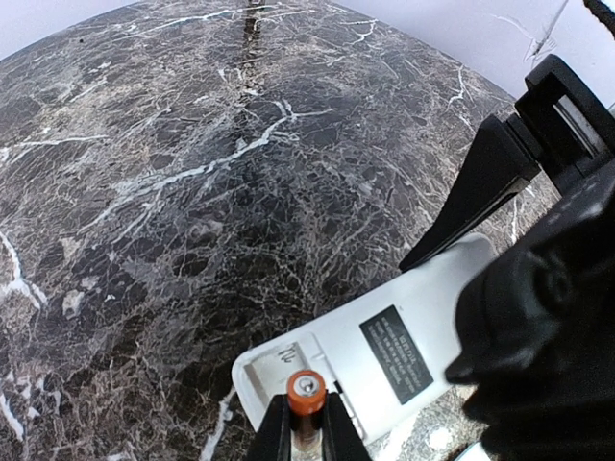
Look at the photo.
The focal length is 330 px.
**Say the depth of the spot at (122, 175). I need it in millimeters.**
197 millimeters.

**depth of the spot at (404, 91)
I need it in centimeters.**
34.1 centimeters.

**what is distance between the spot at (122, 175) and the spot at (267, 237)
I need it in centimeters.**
10.8 centimeters.

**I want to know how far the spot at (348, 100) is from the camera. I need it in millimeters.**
300 millimeters.

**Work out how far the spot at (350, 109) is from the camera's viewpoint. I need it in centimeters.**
29.2 centimeters.

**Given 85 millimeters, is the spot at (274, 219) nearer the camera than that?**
No.

